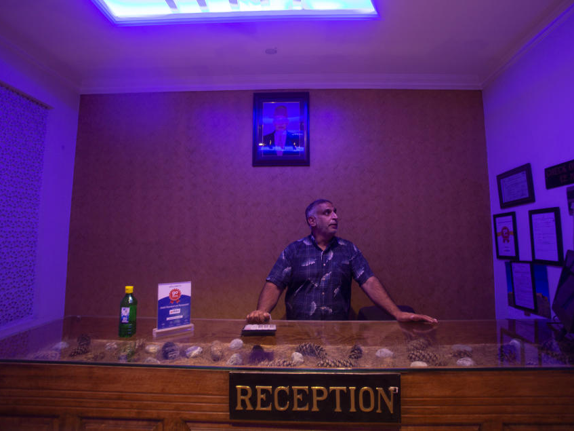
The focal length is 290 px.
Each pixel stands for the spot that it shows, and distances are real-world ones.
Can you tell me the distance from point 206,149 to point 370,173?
165 cm

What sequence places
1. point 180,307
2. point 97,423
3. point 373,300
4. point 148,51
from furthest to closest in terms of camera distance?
point 148,51
point 373,300
point 180,307
point 97,423

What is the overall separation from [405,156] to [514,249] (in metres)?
1.22

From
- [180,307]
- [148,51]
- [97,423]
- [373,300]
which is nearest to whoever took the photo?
[97,423]

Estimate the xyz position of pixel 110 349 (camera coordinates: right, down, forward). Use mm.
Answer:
(-695, 531, 1157)

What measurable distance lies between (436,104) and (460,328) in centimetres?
228

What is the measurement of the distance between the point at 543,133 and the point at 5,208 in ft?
13.8

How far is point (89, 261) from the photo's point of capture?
291 cm

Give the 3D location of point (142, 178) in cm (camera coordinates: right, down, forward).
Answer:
(-145, -37, 293)

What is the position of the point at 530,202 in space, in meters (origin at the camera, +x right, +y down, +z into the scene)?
(1.91, -0.10, 2.22)

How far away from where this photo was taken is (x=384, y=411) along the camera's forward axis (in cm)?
95

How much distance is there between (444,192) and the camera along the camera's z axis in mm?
2754

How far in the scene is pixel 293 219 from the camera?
111 inches

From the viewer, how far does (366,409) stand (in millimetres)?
951

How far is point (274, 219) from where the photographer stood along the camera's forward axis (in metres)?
2.82

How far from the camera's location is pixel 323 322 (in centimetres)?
156

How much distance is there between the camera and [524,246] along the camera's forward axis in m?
2.31

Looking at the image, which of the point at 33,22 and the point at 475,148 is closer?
the point at 33,22

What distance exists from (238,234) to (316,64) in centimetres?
174

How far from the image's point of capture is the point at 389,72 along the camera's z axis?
2747 mm

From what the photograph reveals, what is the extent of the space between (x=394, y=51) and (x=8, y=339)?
3047 millimetres

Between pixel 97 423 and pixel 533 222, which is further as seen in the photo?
pixel 533 222

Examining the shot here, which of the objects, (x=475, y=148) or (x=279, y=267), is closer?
(x=279, y=267)
